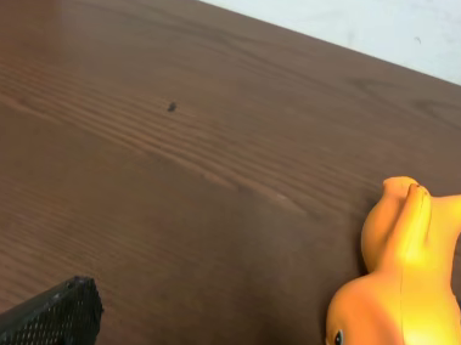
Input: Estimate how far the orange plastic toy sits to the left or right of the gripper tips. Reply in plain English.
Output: I'd say 5.4 cm to the right.
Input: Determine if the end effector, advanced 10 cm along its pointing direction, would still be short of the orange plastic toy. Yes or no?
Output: No.
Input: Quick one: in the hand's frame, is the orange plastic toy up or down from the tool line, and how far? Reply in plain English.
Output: Estimate: 8.2 cm down.
